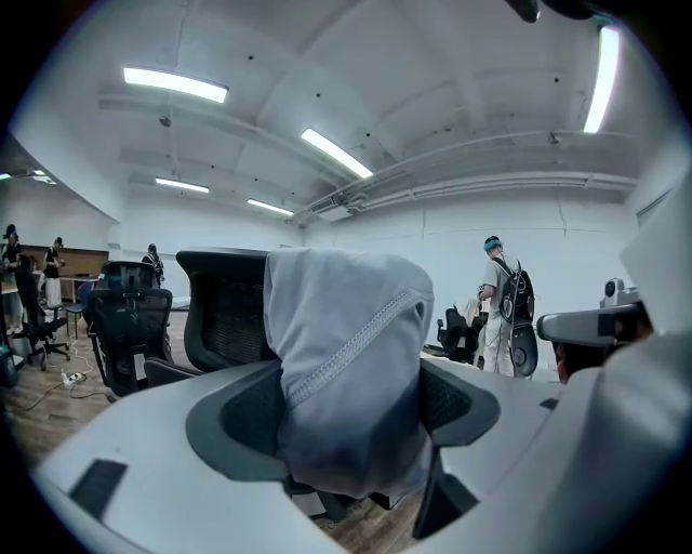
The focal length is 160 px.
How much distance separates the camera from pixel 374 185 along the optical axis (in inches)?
120.18

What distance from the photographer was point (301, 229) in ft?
17.704

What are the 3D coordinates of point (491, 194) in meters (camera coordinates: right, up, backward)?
(2.489, 1.456, -2.098)

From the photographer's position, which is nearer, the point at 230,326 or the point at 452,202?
the point at 230,326

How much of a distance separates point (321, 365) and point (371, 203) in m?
3.536

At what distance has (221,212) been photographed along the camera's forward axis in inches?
139.24

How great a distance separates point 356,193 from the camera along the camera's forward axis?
3299 millimetres

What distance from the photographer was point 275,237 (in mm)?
4774

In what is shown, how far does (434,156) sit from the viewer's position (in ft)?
6.960

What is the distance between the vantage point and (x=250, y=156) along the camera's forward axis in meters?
2.561

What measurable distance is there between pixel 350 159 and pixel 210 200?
12.672 feet

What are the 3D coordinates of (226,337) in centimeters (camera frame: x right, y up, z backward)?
(-15.1, -7.4, -17.1)

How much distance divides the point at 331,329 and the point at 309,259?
3.8cm

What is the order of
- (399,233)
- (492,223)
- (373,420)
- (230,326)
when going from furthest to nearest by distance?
(399,233) → (492,223) → (230,326) → (373,420)

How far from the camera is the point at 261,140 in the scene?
2.151 meters

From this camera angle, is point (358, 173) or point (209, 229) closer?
point (358, 173)

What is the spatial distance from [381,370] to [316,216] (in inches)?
205.75
